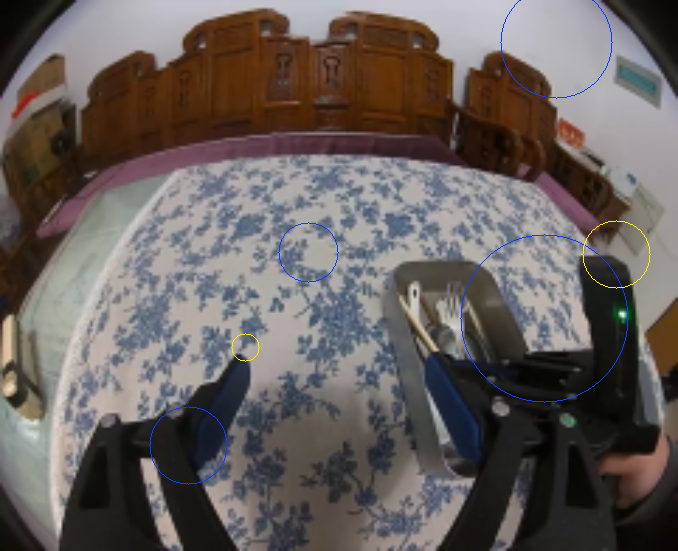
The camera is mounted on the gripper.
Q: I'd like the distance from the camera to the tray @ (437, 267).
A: 27.0 cm
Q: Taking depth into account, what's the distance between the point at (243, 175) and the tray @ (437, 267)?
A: 43.0 cm
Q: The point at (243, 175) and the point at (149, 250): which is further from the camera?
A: The point at (243, 175)
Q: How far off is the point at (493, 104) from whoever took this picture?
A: 95.0 cm
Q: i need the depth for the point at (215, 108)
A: 90.5 cm
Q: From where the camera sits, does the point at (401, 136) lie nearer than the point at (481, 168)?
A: No
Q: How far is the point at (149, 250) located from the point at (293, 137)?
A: 84.2 cm
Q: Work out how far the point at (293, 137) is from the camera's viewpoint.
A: 94.5 cm
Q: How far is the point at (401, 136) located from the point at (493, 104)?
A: 62.1 cm
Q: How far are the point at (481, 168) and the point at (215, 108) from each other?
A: 119.8 cm
